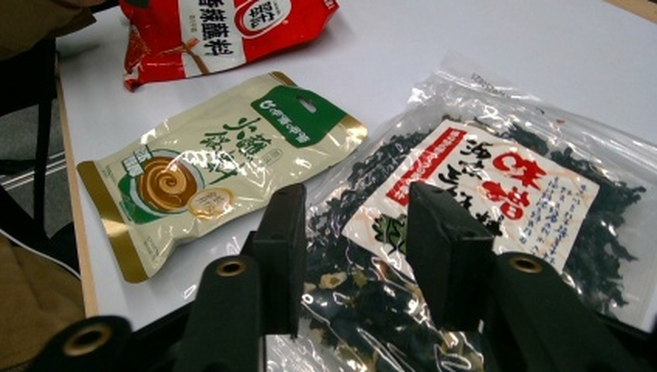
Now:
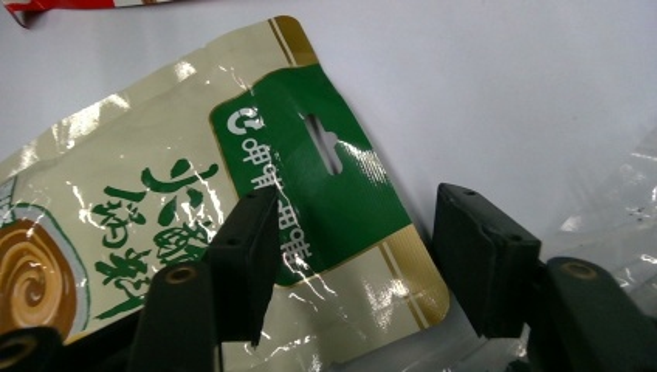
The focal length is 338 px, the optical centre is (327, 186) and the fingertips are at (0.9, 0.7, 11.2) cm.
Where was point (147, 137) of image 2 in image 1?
[221, 114]
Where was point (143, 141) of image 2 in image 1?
[219, 116]
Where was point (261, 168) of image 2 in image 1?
[280, 116]
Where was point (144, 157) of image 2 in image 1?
[222, 121]
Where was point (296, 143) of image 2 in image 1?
[293, 107]
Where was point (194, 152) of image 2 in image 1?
[247, 115]
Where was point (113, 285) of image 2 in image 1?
[215, 171]
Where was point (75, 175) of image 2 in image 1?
[185, 134]
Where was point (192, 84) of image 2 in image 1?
[238, 96]
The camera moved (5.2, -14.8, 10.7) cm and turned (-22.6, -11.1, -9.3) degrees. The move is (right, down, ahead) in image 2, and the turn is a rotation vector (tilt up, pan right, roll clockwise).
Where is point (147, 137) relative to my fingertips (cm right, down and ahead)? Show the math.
In image 1: (221, 114)
Lens distortion: small
With the camera's turn undone = (221, 114) rotated by (22.6, 11.1, 9.3) degrees = (304, -55)
Shift in y = -55 - 137 = -192 px
Pixels from centre = -55 - 186 = -241 px
Depth = (focal length * move down - pixels from centre * move ahead) / shift = (338 * (-14.8) - (-241) * 10.7) / (-192) = (-5002.4 - (-2578.7)) / (-192) = -2423.7 / (-192) = 12.6 cm
Right of the camera = (x - centre x) * depth / focal length = (147 - 327) * 12.6 / 338 = -6.7 cm
Down from the camera = (y - centre y) * depth / focal length = (137 - 186) * 12.6 / 338 = -1.8 cm
From the fingertips = (right, down, depth) - fingertips = (-6.7, -1.8, 12.6) - (0.9, 0.7, 11.2) = (-7.6, -2.5, 1.4) cm
Would closing now pinch that exact spot? no
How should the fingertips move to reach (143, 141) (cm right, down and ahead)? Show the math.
In image 1: (219, 116)
Lens distortion: small
With the camera's turn undone = (219, 116) rotated by (22.6, 11.1, 9.3) degrees = (301, -52)
Shift in y = -52 - 141 = -193 px
Pixels from centre = -52 - 186 = -238 px
Depth = (focal length * move down - pixels from centre * move ahead) / shift = (338 * (-14.8) - (-238) * 10.7) / (-193) = (-5002.4 - (-2546.6)) / (-193) = -2455.8 / (-193) = 12.7 cm
Right of the camera = (x - centre x) * depth / focal length = (143 - 327) * 12.7 / 338 = -6.9 cm
Down from the camera = (y - centre y) * depth / focal length = (141 - 186) * 12.7 / 338 = -1.7 cm
From the fingertips = (right, down, depth) - fingertips = (-6.9, -1.7, 12.7) - (0.9, 0.7, 11.2) = (-7.8, -2.4, 1.5) cm
Would closing now pinch that exact spot? no
